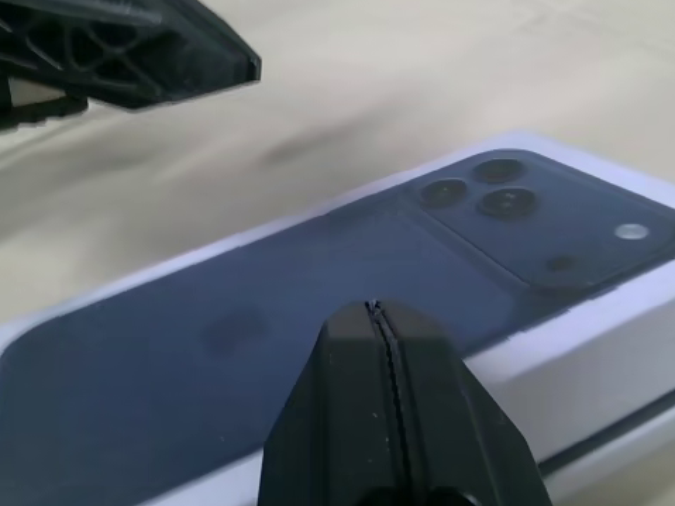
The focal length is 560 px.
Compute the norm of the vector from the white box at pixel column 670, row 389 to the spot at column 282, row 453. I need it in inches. 3.5 in
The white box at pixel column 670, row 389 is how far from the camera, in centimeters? 11.3 cm
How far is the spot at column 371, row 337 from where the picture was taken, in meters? 0.080 m
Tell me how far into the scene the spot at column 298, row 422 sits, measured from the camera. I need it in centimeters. 6.8 cm
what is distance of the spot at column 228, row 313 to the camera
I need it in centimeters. 12.3 cm
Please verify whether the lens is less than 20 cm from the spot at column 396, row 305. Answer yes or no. Yes
